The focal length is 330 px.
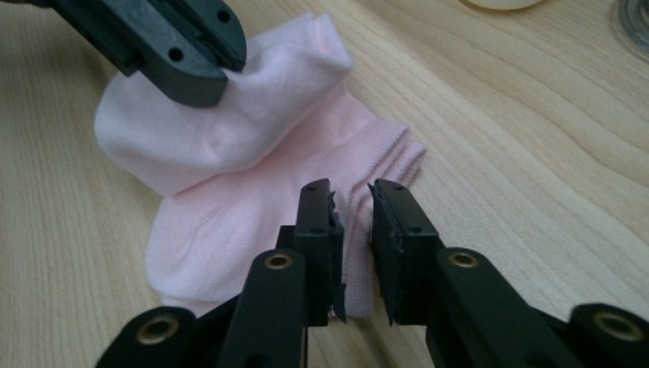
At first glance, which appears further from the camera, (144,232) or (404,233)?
(144,232)

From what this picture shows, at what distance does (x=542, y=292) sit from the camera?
0.102 metres

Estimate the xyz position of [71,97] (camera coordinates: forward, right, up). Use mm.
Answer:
(169, -129, 44)

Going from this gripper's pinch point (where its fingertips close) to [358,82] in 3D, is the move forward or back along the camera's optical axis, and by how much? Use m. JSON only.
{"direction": "forward", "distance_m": 0.038}

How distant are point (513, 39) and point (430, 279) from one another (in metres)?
0.135

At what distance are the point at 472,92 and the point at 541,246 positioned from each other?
67 mm

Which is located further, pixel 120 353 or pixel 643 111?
pixel 643 111

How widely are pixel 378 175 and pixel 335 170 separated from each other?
0.013 m

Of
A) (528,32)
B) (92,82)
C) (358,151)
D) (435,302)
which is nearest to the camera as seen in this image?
(435,302)

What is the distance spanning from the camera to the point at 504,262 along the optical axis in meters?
0.108

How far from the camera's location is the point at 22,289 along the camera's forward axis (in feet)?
0.406

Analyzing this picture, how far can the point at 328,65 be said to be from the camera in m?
0.091

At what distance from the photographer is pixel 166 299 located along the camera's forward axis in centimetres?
9.8

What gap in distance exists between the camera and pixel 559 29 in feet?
0.492

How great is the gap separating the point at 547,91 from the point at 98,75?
21.5 cm

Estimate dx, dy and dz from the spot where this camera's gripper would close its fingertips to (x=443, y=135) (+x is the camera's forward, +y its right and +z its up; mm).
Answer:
(20, 39, 26)

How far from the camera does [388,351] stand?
0.100m

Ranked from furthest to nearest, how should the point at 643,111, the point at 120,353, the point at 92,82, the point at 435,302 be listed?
the point at 92,82 → the point at 643,111 → the point at 435,302 → the point at 120,353

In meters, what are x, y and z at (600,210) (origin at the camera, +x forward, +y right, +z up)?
(0.111, 0.093, -0.009)

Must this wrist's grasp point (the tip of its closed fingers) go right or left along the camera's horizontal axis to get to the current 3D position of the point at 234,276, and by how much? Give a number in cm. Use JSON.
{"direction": "left", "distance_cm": 3.4}

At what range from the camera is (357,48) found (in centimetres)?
16.0

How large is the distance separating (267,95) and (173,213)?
0.053 meters

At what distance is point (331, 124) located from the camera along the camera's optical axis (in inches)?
4.46

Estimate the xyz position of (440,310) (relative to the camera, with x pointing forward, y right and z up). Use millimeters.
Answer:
(66, 23, -25)

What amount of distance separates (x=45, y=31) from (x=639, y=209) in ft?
0.995

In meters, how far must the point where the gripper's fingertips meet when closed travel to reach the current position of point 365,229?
0.016

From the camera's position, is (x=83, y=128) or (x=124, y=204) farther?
(x=83, y=128)
